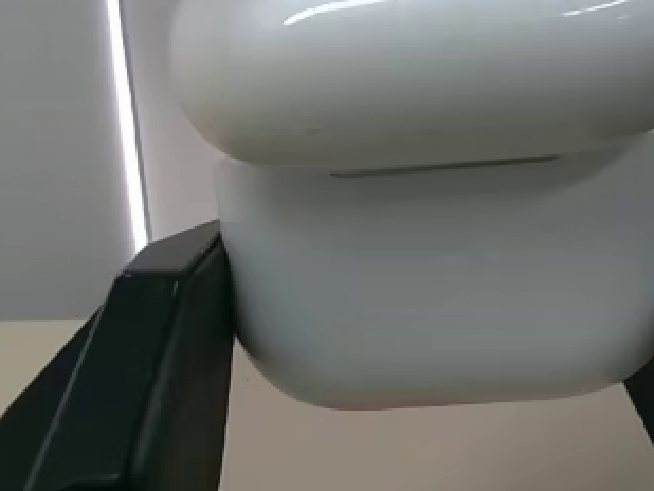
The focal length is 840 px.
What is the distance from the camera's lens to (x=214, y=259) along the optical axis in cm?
9.1

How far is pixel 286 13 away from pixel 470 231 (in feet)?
0.096

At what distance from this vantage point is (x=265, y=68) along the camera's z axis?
7.3cm

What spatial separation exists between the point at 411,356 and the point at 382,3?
0.125 ft

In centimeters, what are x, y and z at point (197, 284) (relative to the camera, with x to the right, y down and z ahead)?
(-1.3, 0.4, 8.5)

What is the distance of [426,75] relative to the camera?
7.2 cm

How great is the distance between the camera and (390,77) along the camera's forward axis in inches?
2.84

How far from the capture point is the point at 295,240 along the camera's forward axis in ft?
0.288

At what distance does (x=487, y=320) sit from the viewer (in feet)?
0.289

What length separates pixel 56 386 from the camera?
6.9 centimetres

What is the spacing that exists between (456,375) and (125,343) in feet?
0.119

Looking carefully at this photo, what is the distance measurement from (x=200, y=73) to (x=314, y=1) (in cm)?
1.3

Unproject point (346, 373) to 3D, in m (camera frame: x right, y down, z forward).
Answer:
(0.002, 0.014, 0.091)

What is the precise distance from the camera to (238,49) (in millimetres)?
74

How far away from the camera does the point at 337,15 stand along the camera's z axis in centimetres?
7.2

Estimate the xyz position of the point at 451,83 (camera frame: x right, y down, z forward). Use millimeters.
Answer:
(11, -14, 72)
